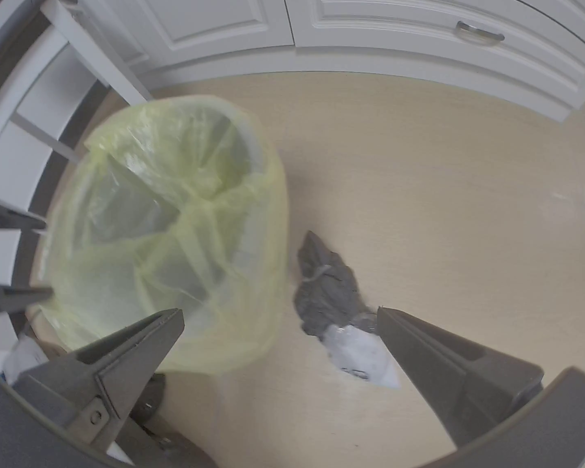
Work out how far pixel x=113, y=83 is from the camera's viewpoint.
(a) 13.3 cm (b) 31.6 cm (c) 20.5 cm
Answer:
c
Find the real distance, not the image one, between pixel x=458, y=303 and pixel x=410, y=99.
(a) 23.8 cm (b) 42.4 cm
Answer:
b
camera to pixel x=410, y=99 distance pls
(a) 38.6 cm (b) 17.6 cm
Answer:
a
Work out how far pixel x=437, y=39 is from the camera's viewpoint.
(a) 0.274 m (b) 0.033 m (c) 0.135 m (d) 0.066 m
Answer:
a
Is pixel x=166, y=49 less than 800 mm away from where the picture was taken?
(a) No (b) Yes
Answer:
b
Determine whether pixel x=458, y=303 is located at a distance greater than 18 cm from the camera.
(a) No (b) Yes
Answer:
b
